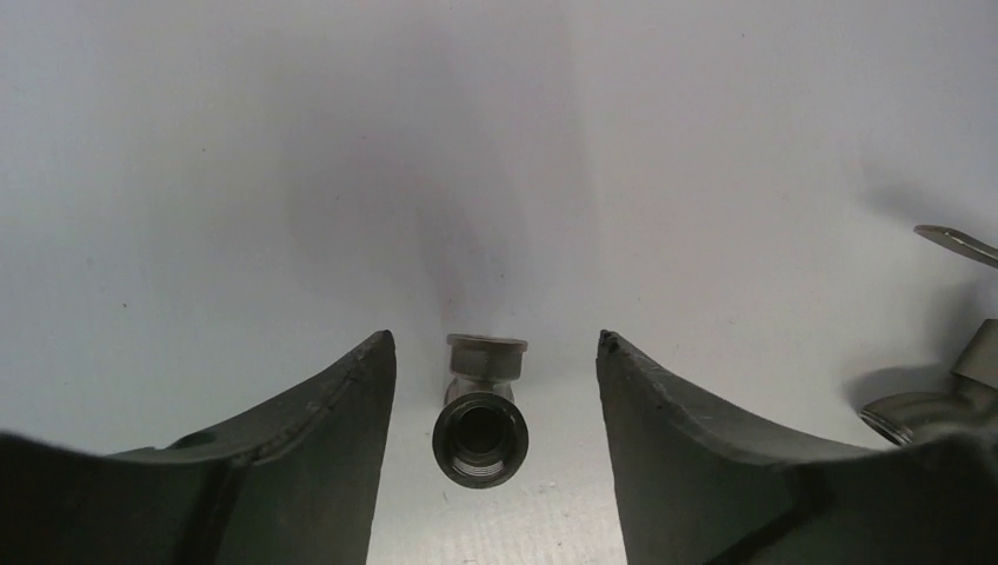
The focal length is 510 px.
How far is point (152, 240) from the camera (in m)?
0.184
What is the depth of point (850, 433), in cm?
19.5
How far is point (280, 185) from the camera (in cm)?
18.8
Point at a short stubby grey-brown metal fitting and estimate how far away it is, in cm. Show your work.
Position in the image: (479, 430)
Opposite edges: (480, 336), (480, 487)
Span in pixels = 487 - 336 = 151 px
Real span: about 4.5 cm
Distance = focal length * real span / span in pixels = 510 * 4.5 / 151 = 15.2 cm
